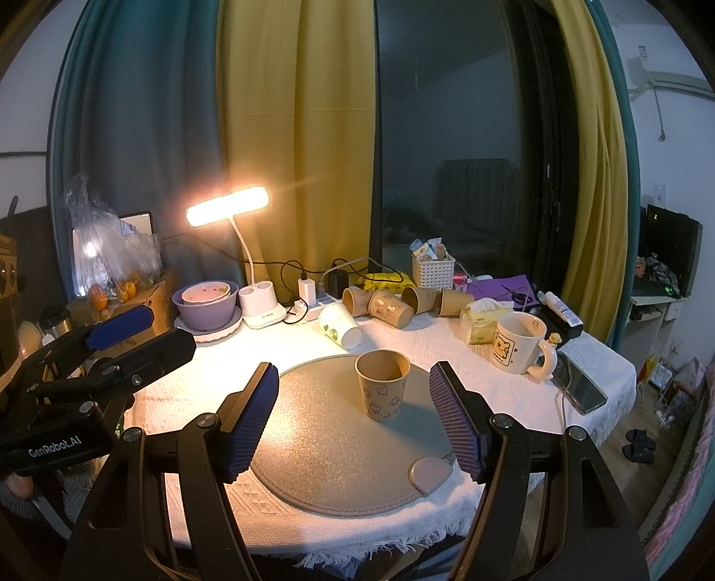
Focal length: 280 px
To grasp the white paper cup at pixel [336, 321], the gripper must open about 62 millimetres.
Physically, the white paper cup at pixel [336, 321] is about 99 millimetres in length.
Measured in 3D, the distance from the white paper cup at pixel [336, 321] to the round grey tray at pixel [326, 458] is 282 millimetres.
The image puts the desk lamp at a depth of 644 millimetres.
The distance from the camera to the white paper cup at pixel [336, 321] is 535 millimetres.
